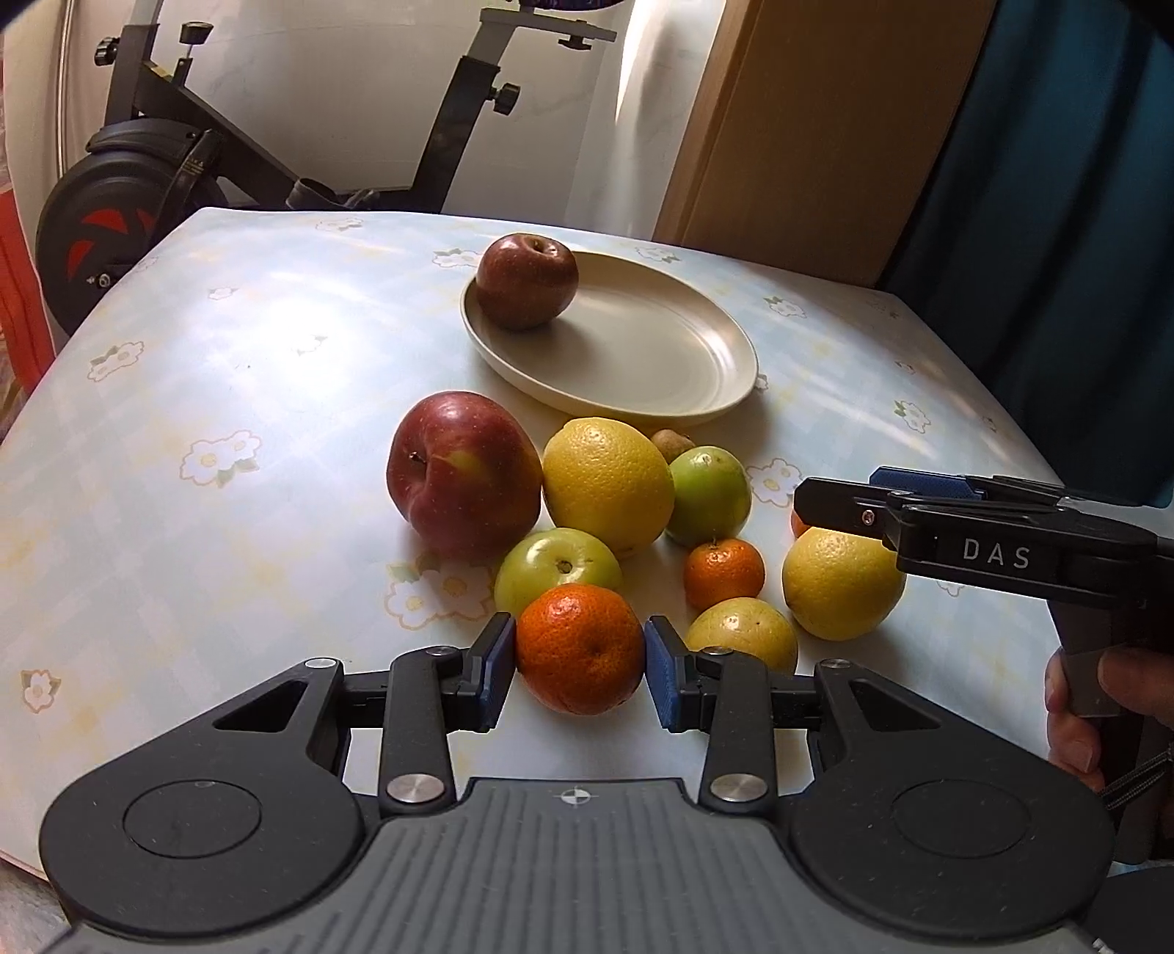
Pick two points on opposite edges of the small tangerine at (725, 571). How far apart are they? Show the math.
Real span ≈ 3.6 cm
Edges: (683, 583), (763, 562)
Span in the image = sqrt((763 - 683)^2 + (583 - 562)^2) = 83 px
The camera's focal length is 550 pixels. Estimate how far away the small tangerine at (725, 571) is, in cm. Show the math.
Distance from the camera = focal length * real span / span in the image = 550 * 3.6 / 83 = 23.9 cm
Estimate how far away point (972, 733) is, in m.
0.061
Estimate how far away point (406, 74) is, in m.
0.780
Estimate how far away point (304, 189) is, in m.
0.539
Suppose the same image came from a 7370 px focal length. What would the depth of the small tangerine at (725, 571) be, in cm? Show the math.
Distance from the camera = focal length * real span / span in the image = 7370 * 3.6 / 83 = 319.7 cm
